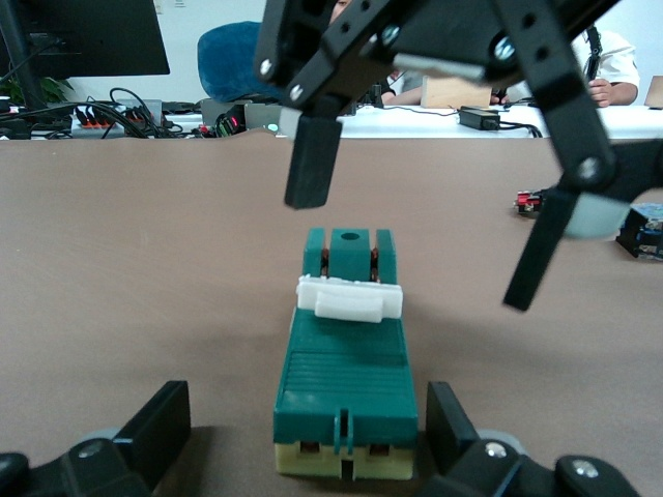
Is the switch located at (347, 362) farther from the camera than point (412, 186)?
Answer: No.
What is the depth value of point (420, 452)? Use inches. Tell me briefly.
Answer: From the lens, point (420, 452) is about 5 inches away.
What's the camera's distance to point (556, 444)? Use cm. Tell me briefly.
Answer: Along the camera's viewing axis, point (556, 444) is 14 centimeters out.
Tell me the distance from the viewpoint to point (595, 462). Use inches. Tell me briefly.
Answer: Along the camera's viewing axis, point (595, 462) is 4 inches out.
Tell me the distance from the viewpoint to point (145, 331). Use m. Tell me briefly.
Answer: Looking through the camera, point (145, 331) is about 0.20 meters away.
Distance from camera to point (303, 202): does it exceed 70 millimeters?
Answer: Yes.
